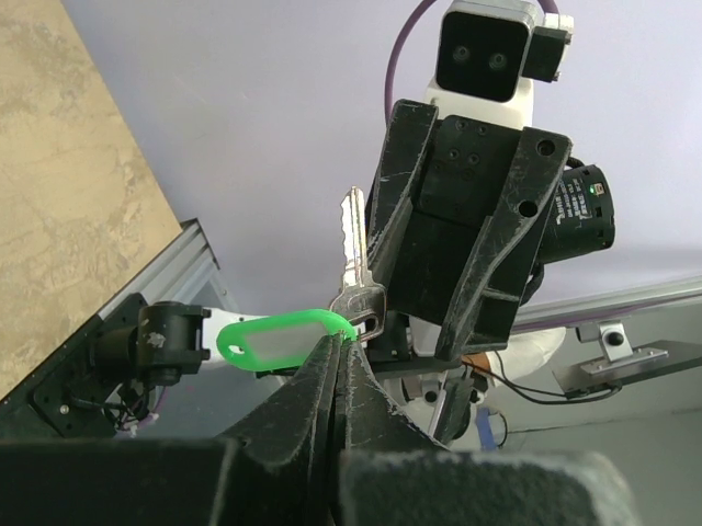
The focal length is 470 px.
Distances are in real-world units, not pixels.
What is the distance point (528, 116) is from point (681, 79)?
528mm

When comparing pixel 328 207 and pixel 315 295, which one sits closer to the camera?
pixel 328 207

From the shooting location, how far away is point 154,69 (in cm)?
70.6

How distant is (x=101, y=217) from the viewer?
2.080 ft

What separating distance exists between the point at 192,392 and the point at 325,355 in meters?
0.667

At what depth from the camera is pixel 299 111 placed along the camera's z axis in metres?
0.705

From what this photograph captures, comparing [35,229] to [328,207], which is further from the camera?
[328,207]

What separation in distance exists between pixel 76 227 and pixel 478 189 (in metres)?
0.545

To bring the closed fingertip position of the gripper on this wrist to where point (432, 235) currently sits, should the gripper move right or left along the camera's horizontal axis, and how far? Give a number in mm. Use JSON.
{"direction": "right", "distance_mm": 44}

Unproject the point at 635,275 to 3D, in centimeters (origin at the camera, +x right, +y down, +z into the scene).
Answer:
(44.9, 2.0, 72.3)

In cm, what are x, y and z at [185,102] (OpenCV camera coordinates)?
(-25.0, -24.4, 72.4)

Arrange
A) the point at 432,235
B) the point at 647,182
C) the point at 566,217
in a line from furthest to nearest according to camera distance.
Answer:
the point at 647,182 > the point at 566,217 > the point at 432,235

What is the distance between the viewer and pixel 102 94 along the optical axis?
681 millimetres

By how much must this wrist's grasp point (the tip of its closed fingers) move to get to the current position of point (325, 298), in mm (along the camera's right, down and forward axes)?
(-43, 40, 717)

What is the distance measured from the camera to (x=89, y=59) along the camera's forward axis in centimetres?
67.0

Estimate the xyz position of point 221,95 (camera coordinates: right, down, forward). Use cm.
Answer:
(-19.4, -25.0, 71.1)

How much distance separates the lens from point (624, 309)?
28.54 inches

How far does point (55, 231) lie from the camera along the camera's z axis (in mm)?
563

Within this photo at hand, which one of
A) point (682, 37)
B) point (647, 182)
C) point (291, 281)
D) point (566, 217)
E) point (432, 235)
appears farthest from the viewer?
point (291, 281)

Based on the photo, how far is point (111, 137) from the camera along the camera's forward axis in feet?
2.237

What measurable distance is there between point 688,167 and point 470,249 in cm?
60.5

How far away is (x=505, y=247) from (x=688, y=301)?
688 millimetres

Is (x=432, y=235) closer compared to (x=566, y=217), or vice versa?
(x=432, y=235)

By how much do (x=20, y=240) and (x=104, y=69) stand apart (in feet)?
1.079

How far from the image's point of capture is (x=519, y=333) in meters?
0.778

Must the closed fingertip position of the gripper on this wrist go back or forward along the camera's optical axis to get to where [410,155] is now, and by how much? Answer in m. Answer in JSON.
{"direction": "forward", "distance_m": 0.069}

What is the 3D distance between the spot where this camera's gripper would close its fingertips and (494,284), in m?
0.098
